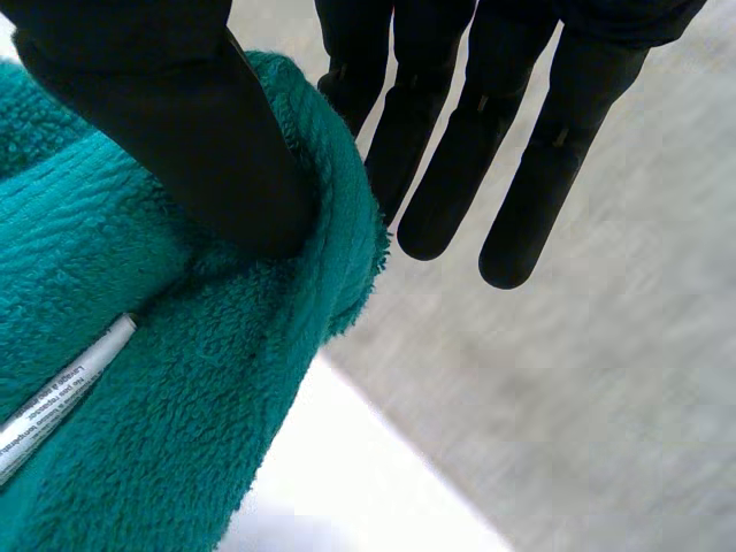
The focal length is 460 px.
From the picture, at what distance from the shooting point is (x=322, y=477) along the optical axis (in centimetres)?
44.2

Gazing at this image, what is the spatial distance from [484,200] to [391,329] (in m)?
0.205

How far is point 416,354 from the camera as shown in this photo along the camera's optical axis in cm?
59.4

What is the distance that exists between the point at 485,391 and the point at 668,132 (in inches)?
13.80

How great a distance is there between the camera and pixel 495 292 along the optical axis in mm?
551

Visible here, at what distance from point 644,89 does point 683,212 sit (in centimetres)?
13.7

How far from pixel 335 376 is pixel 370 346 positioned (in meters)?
0.065

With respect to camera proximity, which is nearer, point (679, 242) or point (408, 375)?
point (679, 242)

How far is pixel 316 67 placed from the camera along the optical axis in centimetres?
64.1

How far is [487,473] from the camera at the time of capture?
1.841ft

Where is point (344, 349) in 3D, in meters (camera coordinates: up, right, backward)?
(-0.108, -0.027, -0.637)

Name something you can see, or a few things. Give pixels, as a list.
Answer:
- green towel (151, 403)
- white label (58, 397)

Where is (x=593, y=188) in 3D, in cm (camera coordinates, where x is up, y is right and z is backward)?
(9.4, 25.6, -50.1)

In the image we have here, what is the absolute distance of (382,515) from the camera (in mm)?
452

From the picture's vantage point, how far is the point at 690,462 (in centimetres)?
47.2

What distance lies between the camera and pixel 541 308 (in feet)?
1.735

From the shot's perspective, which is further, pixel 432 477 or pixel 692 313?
pixel 432 477
